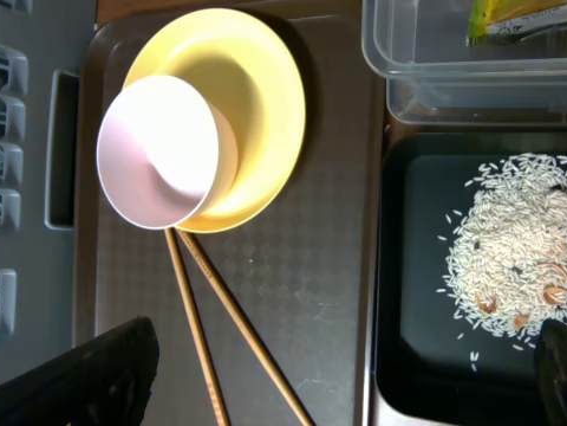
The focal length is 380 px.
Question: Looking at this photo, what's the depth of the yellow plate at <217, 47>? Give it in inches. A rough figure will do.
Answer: 13

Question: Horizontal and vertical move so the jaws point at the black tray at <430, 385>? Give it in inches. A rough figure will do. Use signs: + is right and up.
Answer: 3, -6

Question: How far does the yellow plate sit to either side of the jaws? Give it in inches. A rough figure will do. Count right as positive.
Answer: -4

